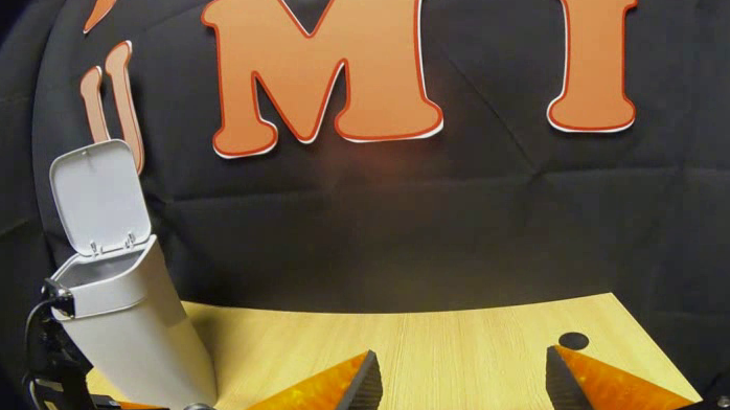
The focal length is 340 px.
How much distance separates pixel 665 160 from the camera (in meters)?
0.441

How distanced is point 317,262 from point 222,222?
21.8 centimetres

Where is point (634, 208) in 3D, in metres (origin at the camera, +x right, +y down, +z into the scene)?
(0.505, 0.006, 0.493)

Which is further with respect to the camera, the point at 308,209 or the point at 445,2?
the point at 308,209

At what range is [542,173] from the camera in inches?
19.92

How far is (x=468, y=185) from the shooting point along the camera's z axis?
53.9cm

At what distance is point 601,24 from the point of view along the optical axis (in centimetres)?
38.2

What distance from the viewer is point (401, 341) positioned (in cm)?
60.3

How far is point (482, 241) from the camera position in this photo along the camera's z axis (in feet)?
1.890

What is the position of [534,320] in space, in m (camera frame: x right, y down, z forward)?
(0.328, 0.267, 0.575)

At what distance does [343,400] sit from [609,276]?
69.7 cm

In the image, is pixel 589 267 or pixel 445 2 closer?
pixel 445 2

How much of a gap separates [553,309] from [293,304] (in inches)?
22.18

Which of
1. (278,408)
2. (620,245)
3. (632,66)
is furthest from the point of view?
(620,245)

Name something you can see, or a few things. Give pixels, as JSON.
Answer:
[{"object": "bin", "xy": [130, 317]}]

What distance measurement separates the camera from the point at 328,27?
468mm

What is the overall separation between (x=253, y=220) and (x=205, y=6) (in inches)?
18.90

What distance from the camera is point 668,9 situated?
327 mm
